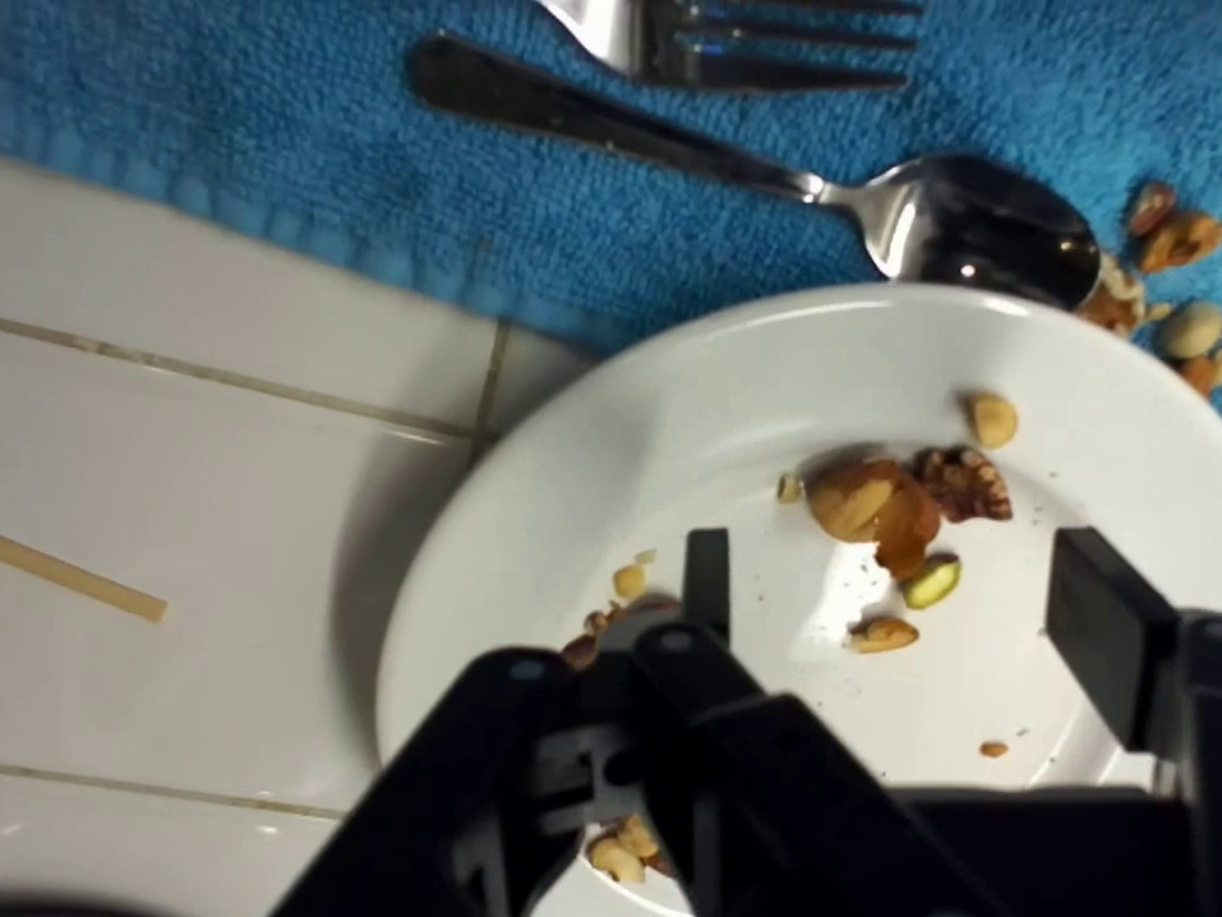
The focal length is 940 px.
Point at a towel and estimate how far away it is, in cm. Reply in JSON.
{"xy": [286, 193], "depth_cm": 17.2}
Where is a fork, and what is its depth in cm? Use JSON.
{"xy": [655, 45], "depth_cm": 16.9}
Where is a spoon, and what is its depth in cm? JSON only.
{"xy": [987, 231], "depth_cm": 18.9}
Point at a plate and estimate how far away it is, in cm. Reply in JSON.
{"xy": [540, 500], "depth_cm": 19.0}
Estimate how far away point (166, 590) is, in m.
0.205
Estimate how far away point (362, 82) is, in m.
0.166
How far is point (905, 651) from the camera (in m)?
0.228
